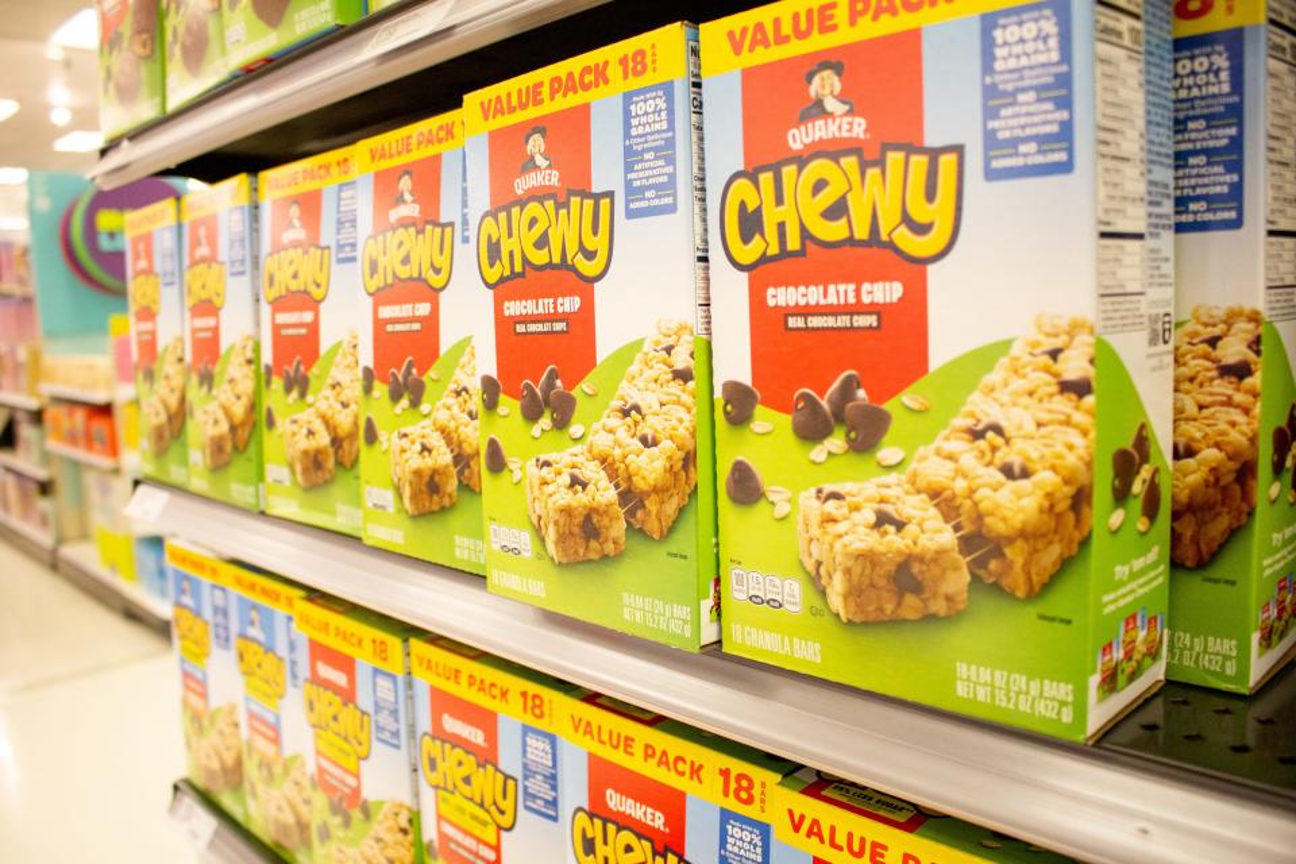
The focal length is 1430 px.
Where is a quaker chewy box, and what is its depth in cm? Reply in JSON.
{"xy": [594, 338], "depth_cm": 47.9}
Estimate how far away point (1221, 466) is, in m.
0.406
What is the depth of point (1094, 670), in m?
0.375
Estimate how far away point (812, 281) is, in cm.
41.1
